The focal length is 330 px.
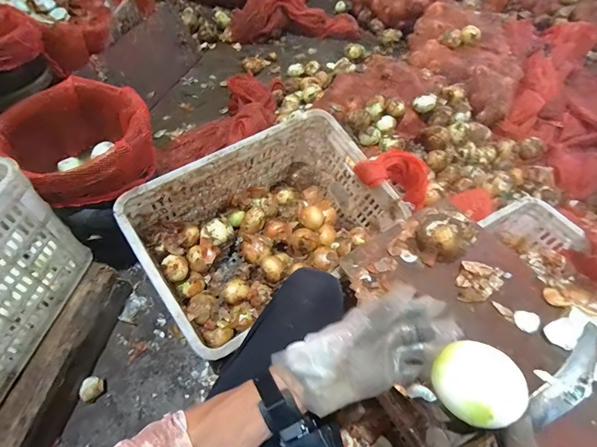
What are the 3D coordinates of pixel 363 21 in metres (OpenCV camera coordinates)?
(0.330, -1.037, 1.764)

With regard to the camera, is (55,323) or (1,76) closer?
(55,323)

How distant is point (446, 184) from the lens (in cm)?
110.1

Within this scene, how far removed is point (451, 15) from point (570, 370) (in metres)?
1.686

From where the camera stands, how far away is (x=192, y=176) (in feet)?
2.286

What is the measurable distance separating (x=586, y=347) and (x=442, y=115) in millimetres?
1018

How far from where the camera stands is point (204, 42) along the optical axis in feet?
5.313

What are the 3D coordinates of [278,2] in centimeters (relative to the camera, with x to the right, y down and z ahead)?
(-10.0, -104.1, 160.5)

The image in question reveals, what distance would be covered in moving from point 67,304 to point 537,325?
0.907m

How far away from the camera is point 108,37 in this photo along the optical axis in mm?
1168

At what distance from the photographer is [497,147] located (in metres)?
1.200

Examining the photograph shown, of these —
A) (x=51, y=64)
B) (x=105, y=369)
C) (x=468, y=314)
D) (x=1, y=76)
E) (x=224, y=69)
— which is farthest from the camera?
(x=224, y=69)

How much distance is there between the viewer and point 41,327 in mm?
653

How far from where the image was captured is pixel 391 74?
122.7 centimetres

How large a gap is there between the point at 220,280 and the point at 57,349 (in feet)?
1.221

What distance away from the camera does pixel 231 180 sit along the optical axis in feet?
2.629

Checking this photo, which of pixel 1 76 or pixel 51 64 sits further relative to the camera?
pixel 51 64

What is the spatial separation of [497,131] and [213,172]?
1.191 m

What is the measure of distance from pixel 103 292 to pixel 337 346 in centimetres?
65.2

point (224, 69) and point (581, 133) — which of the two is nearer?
point (581, 133)

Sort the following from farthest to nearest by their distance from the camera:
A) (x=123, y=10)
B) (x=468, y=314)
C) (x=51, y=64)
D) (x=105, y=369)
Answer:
(x=123, y=10) > (x=51, y=64) > (x=105, y=369) > (x=468, y=314)

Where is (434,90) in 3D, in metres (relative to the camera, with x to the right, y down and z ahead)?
(0.495, -0.485, 1.258)

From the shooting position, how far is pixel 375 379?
13.34 inches
